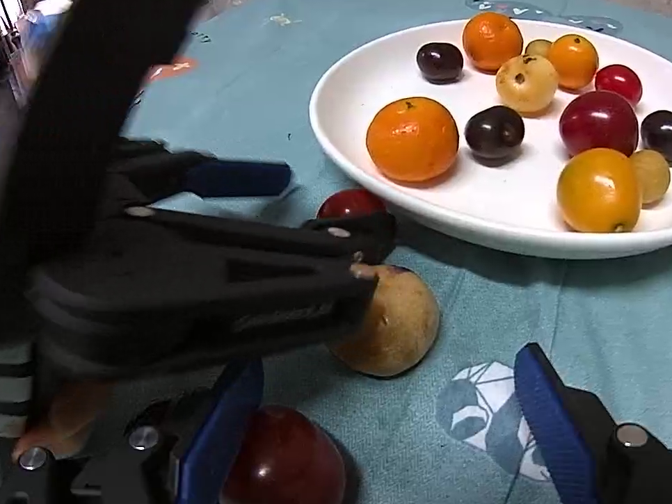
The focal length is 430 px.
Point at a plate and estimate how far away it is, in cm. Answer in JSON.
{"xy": [506, 208], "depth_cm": 19.2}
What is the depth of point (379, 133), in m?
0.197
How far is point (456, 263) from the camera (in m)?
0.179
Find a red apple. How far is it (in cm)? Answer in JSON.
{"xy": [598, 117], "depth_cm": 18.5}
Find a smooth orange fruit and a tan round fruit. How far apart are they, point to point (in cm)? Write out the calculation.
Smooth orange fruit: pixel (413, 133), depth ≈ 19.0 cm
Tan round fruit: pixel (397, 334), depth ≈ 13.3 cm
Offset in the image plane ≈ 7.9 cm
Depth offset = 19.0 - 13.3 = 5.7 cm
Distance = √(offset in the image plane² + depth offset²) = √(7.9² + 5.7²) = 9.7 cm
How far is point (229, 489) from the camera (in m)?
0.095
